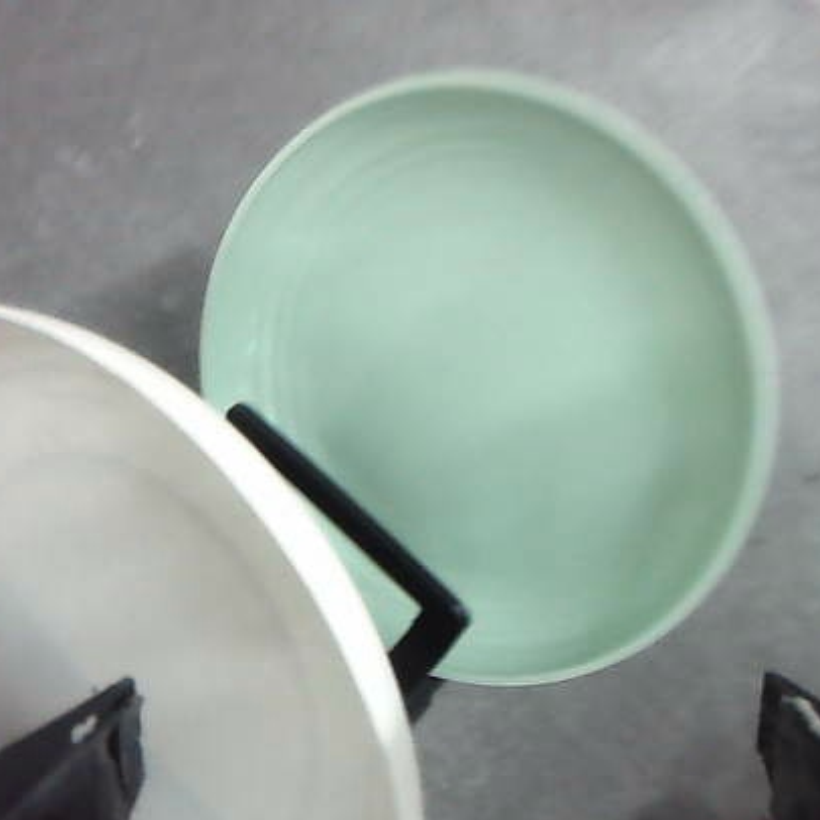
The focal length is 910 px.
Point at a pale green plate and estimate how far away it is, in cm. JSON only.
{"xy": [481, 297], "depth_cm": 32.5}
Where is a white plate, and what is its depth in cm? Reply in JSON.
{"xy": [33, 526], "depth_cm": 25.9}
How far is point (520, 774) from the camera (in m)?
0.389
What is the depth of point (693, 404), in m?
0.300
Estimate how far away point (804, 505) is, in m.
0.510
